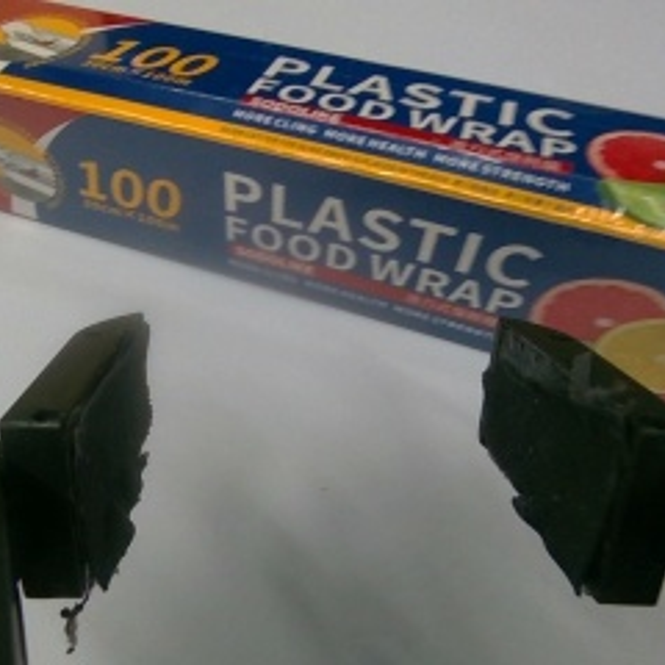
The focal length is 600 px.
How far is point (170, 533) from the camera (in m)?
0.153
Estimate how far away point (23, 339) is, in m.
0.189
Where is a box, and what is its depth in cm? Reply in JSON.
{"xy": [441, 203], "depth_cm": 14.8}
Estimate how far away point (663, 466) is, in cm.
6.7
